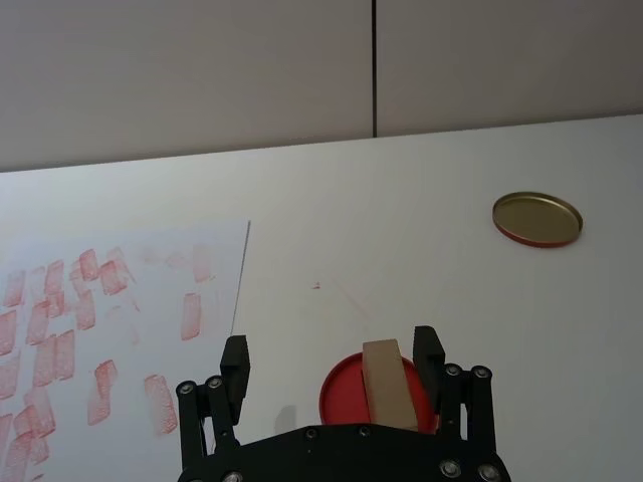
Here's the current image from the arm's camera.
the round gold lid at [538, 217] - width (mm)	70
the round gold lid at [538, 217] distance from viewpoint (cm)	32.3
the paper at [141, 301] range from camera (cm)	29.8
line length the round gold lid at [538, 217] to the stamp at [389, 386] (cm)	21.9
